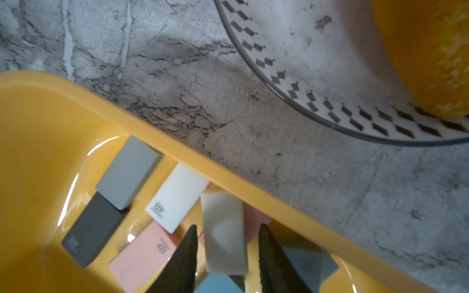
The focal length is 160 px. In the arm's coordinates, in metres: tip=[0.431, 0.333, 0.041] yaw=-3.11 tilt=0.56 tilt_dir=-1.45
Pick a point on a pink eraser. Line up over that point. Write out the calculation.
Pink eraser: at (253, 220)
Where the gripper would land: (229, 235)
Gap right in the image ≈ 0.015 m
Gap up in the image ≈ 0.006 m
Image right, in the arm's axes = (cos(yaw), sin(yaw)) = (cos(-3.11), sin(-3.11)) = (-1.000, -0.032)
Image up, in the arm's axes = (-sin(yaw), cos(yaw)) = (0.032, -1.000)
Move = gap right × image right + gap up × image up = 0.015 × (-1.000, -0.032) + 0.006 × (0.032, -1.000) = (-0.015, -0.006) m
Target = tip + move = (0.431, 0.333) + (-0.015, -0.006) = (0.416, 0.327) m
Distance to move = √((-0.015)² + (-0.006)²) = 0.016 m
Lined up to begin with (within 0.02 m)? 0.016 < 0.02, so yes
